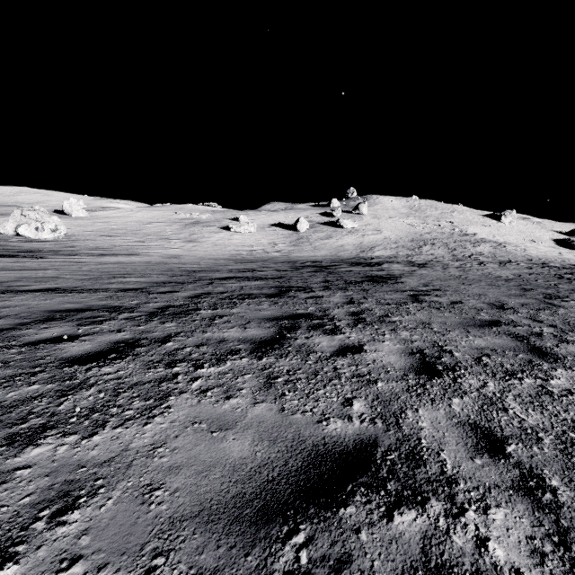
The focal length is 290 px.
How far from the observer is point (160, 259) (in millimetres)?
20766

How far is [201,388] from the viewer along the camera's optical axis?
9.45 ft

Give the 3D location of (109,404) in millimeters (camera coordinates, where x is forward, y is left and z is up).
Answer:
(2529, 1569, -1031)

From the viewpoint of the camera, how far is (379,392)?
2982mm

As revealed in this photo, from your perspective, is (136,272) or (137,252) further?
(137,252)

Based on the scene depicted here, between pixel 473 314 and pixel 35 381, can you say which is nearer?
pixel 35 381

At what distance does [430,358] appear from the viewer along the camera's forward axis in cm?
398

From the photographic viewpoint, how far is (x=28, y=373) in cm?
302

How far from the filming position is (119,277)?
10672mm

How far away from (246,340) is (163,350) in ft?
3.77

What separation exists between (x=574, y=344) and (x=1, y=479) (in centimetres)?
733

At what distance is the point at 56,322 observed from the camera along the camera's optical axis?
4.79 meters

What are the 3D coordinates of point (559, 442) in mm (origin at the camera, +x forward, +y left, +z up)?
(2318, -2192, -1250)

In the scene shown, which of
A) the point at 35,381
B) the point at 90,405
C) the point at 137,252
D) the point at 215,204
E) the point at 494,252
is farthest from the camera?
the point at 215,204

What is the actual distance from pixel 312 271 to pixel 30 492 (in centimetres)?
1455

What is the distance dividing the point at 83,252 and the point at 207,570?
83.5ft

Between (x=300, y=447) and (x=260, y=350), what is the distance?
6.35 feet

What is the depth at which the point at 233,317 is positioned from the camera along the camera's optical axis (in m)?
5.63

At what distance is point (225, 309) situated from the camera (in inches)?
248

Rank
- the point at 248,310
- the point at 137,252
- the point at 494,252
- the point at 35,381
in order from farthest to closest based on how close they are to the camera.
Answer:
the point at 494,252 > the point at 137,252 > the point at 248,310 > the point at 35,381

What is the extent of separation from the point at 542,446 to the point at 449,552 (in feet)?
4.78

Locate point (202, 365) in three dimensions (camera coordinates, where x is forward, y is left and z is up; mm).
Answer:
(3420, 1010, -924)

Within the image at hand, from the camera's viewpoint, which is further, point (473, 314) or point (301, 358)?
point (473, 314)
